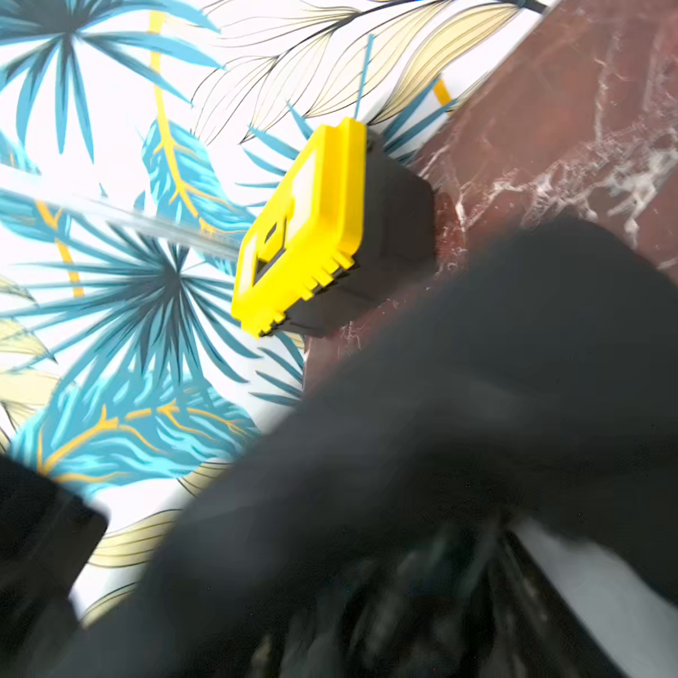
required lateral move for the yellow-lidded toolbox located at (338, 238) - left
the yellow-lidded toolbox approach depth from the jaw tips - 35.3 centimetres
